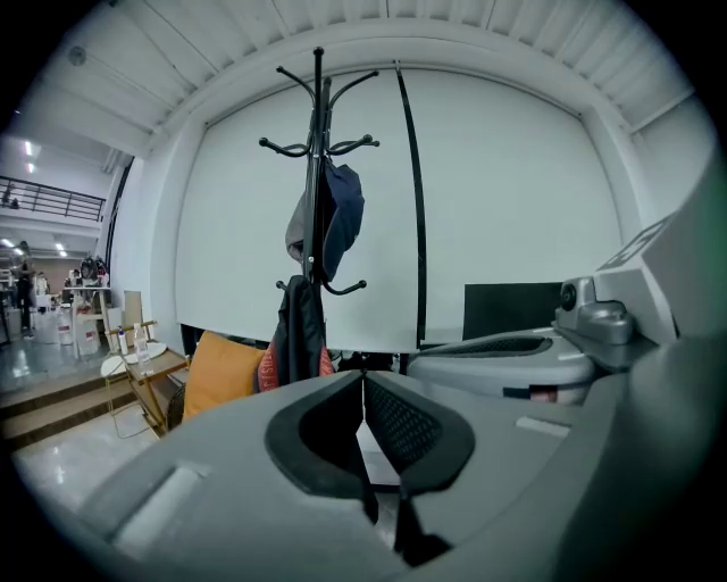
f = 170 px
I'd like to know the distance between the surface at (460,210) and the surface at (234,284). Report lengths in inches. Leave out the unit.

48.2

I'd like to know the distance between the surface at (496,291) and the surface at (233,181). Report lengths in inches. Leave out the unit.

58.2

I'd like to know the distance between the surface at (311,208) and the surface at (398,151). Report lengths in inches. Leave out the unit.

26.5

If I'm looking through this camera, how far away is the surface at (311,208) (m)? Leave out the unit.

0.337

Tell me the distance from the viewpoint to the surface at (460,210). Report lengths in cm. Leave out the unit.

66.7

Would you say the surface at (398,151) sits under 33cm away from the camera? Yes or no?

No.

